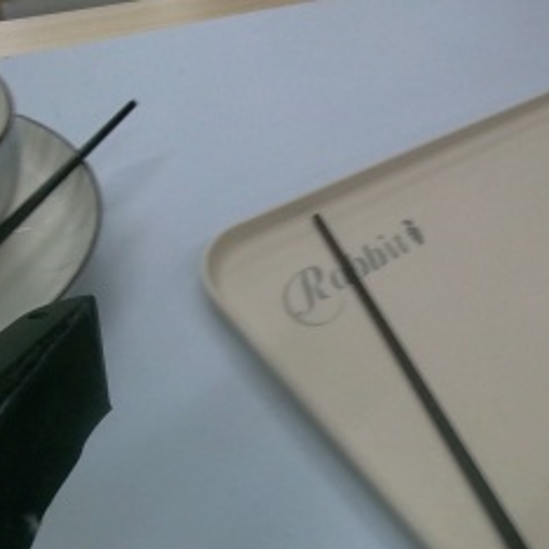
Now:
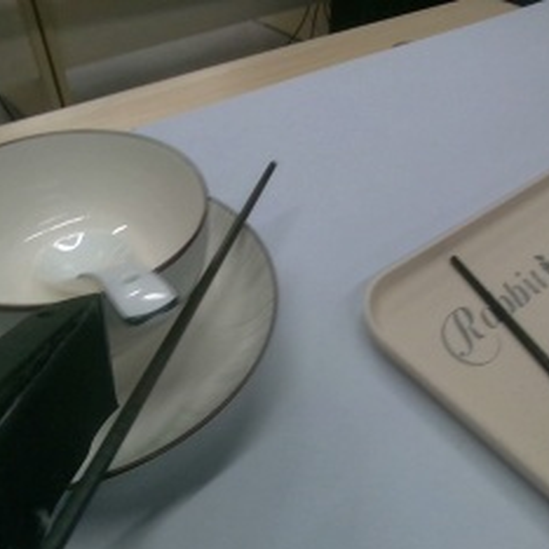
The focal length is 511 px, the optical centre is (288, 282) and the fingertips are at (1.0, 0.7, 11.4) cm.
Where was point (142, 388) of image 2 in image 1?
out of view
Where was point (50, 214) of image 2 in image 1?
out of view
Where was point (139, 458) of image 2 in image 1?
out of view
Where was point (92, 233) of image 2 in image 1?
out of view
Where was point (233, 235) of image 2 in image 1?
[66, 171]
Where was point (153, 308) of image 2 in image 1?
out of view
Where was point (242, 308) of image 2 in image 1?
[68, 251]
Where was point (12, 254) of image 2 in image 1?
out of view
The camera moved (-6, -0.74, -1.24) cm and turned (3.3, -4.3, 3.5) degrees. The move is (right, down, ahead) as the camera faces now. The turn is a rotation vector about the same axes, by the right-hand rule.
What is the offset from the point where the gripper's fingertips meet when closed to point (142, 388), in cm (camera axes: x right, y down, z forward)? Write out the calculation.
In image 1: out of view, so can't triangulate
Depth by eye ~ 18.7 cm
Right of the camera = (x - centre x) * depth / focal length = (142 - 288) * 18.7 / 511 = -5.3 cm
Down from the camera = (y - centre y) * depth / focal length = (388 - 282) * 18.7 / 511 = 3.9 cm
From the fingertips = (right, down, depth) - fingertips = (-5.3, 3.9, 18.7) - (1.0, 0.7, 11.4) = (-6.3, 3.2, 7.3) cm
Between the fingers? no
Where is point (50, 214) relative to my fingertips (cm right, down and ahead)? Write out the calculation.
In image 1: out of view, so can't triangulate
Depth by eye ~ 24.6 cm
Right of the camera = (x - centre x) * depth / focal length = (50 - 288) * 24.6 / 511 = -11.5 cm
Down from the camera = (y - centre y) * depth / focal length = (214 - 282) * 24.6 / 511 = -3.3 cm
From the fingertips = (right, down, depth) - fingertips = (-11.5, -3.3, 24.6) - (1.0, 0.7, 11.4) = (-12.5, -4.0, 13.2) cm
Between the fingers? no
